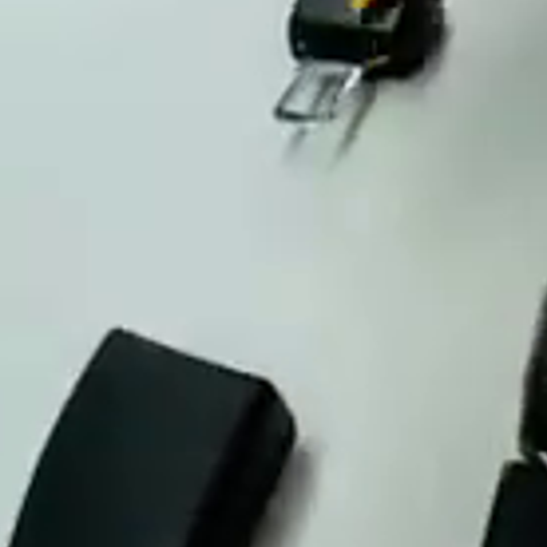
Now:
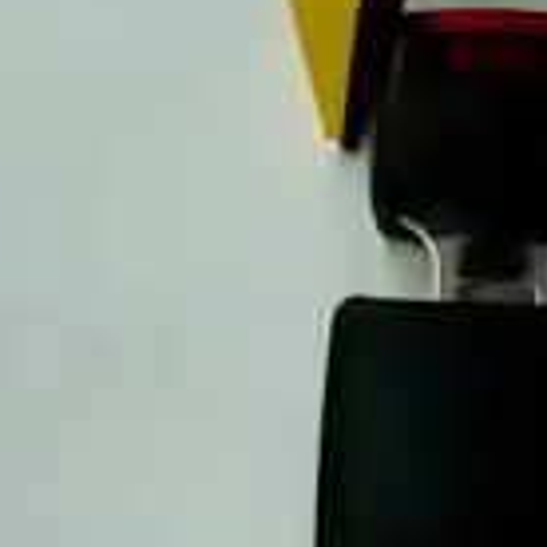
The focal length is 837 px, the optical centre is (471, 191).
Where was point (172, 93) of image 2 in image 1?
[75, 190]
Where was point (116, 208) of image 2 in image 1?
[21, 260]
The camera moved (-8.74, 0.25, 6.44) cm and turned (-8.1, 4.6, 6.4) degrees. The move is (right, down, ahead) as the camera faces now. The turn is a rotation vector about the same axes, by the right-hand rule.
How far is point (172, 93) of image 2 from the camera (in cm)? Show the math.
Same point in image 1: (75, 190)
Lens distortion: too large to triangulate
Depth: about 18.6 cm
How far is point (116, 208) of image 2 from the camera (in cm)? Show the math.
Same point in image 1: (21, 260)
Lens distortion: too large to triangulate
Depth: about 16.7 cm
